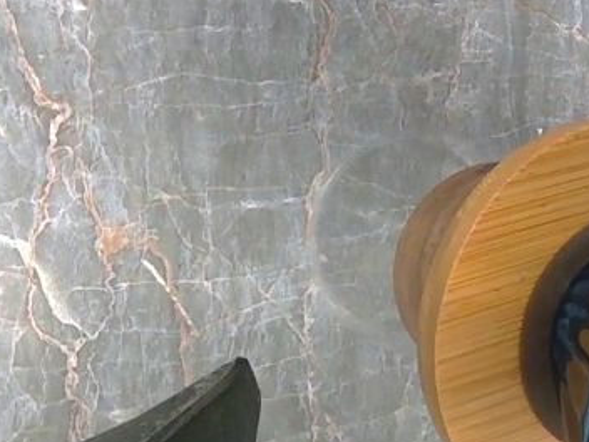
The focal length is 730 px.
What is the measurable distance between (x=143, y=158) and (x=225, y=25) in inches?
2.17

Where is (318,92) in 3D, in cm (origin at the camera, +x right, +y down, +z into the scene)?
(1.1, -4.8, 28.3)

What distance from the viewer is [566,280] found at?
0.150m

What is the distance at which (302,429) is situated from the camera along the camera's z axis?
297 mm

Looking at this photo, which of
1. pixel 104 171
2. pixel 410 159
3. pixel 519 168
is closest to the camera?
pixel 519 168

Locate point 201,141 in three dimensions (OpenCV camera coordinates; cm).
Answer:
(-3.1, -2.8, 27.7)

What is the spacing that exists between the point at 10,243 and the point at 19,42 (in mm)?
66

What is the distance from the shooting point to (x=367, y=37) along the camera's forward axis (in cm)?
28.5

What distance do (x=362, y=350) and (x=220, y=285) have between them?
64mm

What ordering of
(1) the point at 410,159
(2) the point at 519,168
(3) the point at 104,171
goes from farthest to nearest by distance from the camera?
(1) the point at 410,159 > (3) the point at 104,171 > (2) the point at 519,168

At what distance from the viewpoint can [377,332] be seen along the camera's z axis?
299 millimetres

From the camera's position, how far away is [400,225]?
29.7 centimetres

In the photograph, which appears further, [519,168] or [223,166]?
[223,166]

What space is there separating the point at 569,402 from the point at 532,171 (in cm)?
4.9

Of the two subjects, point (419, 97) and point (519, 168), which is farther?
point (419, 97)

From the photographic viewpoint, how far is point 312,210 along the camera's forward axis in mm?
288

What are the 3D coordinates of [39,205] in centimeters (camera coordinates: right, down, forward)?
(-8.4, -0.4, 26.9)

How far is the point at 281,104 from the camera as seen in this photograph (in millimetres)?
281

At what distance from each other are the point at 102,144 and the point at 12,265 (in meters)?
0.051

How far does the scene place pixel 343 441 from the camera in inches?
11.87

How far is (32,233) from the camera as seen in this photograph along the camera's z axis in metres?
0.269

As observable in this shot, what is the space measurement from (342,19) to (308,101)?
3.3 cm
